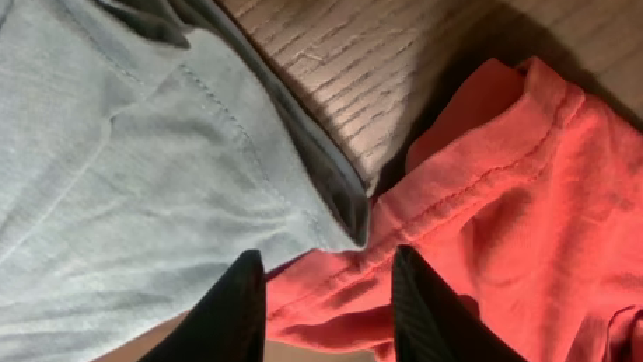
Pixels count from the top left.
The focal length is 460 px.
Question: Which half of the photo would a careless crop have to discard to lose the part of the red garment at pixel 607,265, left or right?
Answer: right

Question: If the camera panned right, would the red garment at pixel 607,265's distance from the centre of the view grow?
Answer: no

